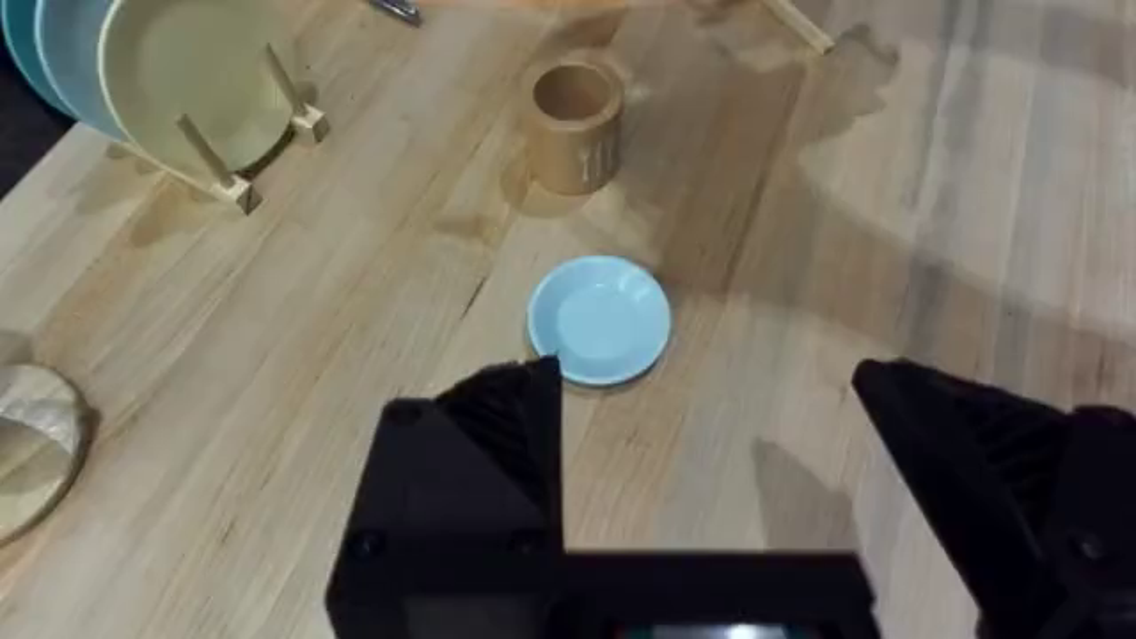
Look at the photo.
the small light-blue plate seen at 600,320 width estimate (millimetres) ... 79
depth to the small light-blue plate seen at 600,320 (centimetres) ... 36.3
